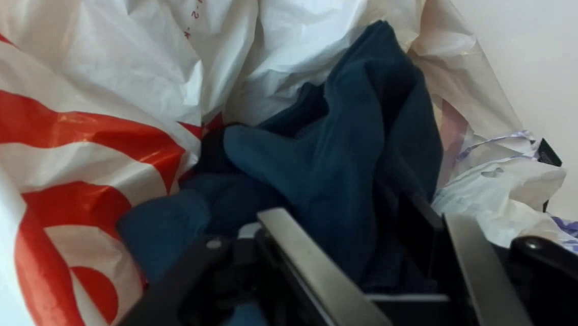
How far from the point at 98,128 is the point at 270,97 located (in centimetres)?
11.1

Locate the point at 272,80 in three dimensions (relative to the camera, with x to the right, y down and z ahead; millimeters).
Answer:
(-11, -53, 241)

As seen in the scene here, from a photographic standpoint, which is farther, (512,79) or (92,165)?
(512,79)

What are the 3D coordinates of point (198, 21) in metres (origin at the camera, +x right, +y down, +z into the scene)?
(-0.051, -0.079, 0.208)

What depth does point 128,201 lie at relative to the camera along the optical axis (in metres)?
0.187

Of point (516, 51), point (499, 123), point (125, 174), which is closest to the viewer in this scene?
point (125, 174)

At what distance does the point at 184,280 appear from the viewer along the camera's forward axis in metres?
0.091

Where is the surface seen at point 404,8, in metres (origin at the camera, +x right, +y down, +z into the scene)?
(0.069, -0.093, 0.227)

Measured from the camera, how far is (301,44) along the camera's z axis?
0.229 m

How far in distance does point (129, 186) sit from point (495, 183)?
0.238 metres

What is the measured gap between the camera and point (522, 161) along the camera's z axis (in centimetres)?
28.2

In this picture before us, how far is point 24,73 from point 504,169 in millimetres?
297

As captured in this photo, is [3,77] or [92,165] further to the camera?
[92,165]

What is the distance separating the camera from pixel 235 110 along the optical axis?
0.856 ft

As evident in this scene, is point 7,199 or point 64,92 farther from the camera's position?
point 64,92

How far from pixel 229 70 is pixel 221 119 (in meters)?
0.041

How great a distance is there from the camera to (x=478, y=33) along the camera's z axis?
340mm

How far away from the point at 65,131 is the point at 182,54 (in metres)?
0.072

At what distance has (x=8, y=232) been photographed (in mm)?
131

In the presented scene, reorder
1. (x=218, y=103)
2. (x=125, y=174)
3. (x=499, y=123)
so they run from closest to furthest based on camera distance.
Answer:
1. (x=125, y=174)
2. (x=218, y=103)
3. (x=499, y=123)

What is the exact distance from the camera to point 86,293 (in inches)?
5.65

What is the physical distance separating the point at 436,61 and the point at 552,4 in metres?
0.164

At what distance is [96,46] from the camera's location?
18.8 cm
